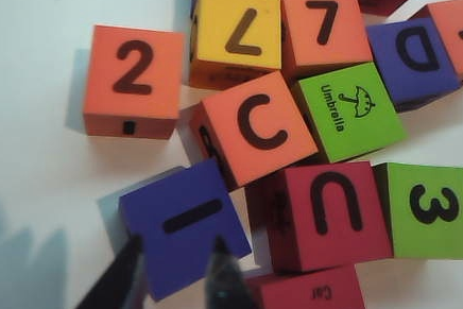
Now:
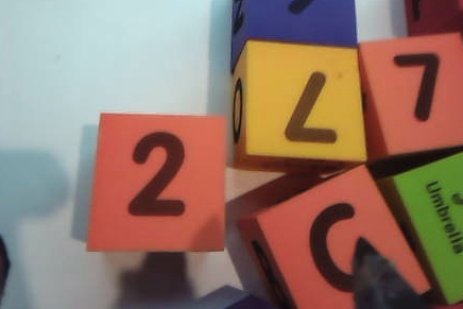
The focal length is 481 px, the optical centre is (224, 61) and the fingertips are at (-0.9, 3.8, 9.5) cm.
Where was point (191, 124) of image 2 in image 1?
[159, 37]
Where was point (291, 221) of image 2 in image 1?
[226, 103]
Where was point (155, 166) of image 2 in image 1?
[132, 62]
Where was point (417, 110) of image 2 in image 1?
[319, 38]
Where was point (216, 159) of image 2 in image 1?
[175, 62]
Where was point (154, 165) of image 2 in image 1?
[131, 61]
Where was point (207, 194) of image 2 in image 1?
[168, 83]
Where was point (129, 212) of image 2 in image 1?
[112, 90]
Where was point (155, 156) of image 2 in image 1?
[132, 56]
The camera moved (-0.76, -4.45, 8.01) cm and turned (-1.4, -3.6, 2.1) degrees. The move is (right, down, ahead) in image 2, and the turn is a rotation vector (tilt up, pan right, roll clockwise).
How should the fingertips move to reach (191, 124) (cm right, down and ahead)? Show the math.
Same point in image 1: (159, 37)
Lens distortion: small
Without the rotation = (159, 37) rotated by (1.4, 3.6, -2.1) degrees = (188, 27)
Shift in y = 27 − 124 = -97 px
Pixels from centre = 27 − 61 = -34 px
Depth = (focal length × move down − pixels from centre × move ahead) / shift = (481 × (-4.45) − (-34) × 8.01) / (-97) = (-2140.45 − (-272.34)) / (-97) = -1868.11 / (-97) = 19.3 cm
Right of the camera = (x − centre x) × depth / focal length = (191 − 224) × 19.3 / 481 = -1.3 cm
Down from the camera = (y − centre y) × depth / focal length = (124 − 61) × 19.3 / 481 = 2.5 cm
Offset = (right, down, depth) − fingertips = (-1.3, 2.5, 19.3) − (-0.9, 3.8, 9.5) = (-0.4, -1.3, 9.8) cm
Between the fingers? no
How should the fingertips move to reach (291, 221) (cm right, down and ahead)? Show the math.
Same point in image 1: (226, 103)
Lens distortion: small
Without the rotation = (226, 103) rotated by (1.4, 3.6, -2.1) degrees = (258, 91)
Shift in y = 91 − 221 = -130 px
Pixels from centre = 91 − 61 = 30 px
Depth = (focal length × move down − pixels from centre × move ahead) / shift = (481 × (-4.45) − 30 × 8.01) / (-130) = (-2140.45 − 240.3) / (-130) = -2380.75 / (-130) = 18.3 cm
Right of the camera = (x − centre x) × depth / focal length = (291 − 224) × 18.3 / 481 = 2.5 cm
Down from the camera = (y − centre y) × depth / focal length = (221 − 61) × 18.3 / 481 = 6.1 cm
Offset = (right, down, depth) − fingertips = (2.5, 6.1, 18.3) − (-0.9, 3.8, 9.5) = (3.4, 2.3, 8.8) cm
Between the fingers? no
